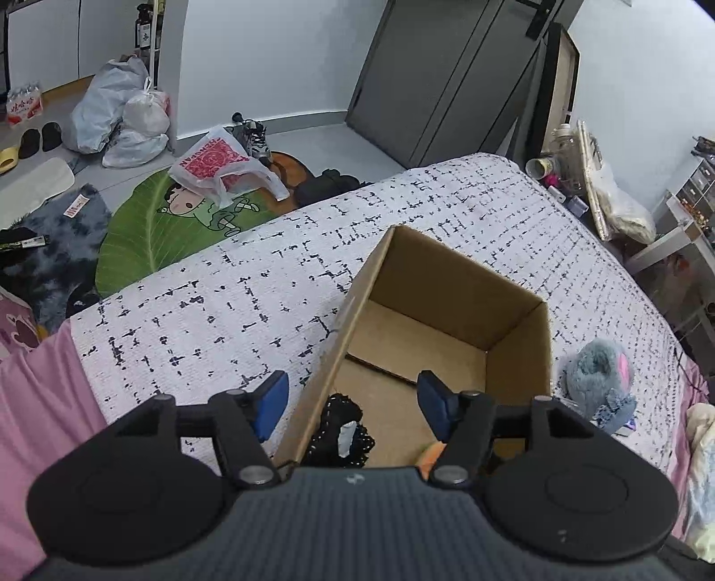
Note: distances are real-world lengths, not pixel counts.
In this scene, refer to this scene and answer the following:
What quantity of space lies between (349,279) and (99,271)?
76.3 centimetres

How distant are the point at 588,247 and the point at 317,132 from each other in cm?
130.2

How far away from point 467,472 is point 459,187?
521 mm

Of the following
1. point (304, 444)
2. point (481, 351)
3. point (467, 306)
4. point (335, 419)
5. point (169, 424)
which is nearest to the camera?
point (169, 424)

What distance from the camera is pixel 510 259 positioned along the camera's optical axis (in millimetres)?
446

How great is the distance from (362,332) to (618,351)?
292 mm

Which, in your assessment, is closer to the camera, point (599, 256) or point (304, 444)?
point (304, 444)

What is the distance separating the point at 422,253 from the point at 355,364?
110 millimetres

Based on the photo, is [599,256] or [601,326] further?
[599,256]

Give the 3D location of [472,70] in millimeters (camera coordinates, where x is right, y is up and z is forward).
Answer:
(475, 916, 1045)

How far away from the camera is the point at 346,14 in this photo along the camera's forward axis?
3.376 ft

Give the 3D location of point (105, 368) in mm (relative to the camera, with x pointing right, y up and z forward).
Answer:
(-191, -54, 199)

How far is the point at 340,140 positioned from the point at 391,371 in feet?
4.734

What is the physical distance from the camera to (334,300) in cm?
31.3

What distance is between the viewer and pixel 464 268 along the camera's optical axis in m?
0.268

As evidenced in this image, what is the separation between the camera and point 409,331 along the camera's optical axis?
0.317 metres

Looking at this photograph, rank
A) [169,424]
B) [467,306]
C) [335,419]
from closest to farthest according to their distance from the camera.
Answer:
[169,424] < [335,419] < [467,306]

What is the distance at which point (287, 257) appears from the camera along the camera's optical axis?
323 millimetres

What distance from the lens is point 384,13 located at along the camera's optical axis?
112.0cm

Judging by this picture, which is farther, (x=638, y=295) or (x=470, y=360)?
(x=638, y=295)

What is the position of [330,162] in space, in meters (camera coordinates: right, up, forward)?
(-0.101, 0.575, 1.326)

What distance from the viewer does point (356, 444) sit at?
217mm

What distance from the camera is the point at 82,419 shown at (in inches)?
6.69
